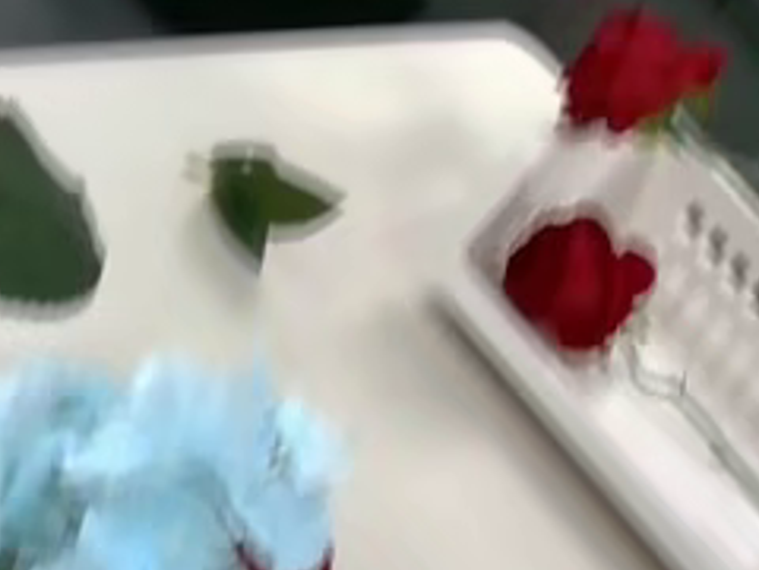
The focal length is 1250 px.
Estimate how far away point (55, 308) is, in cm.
53.8
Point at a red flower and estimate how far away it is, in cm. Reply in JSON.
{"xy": [577, 286], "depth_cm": 74.9}
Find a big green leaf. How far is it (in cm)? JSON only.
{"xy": [1, 216], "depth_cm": 52.2}
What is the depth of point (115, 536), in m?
0.352
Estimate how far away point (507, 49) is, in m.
1.082
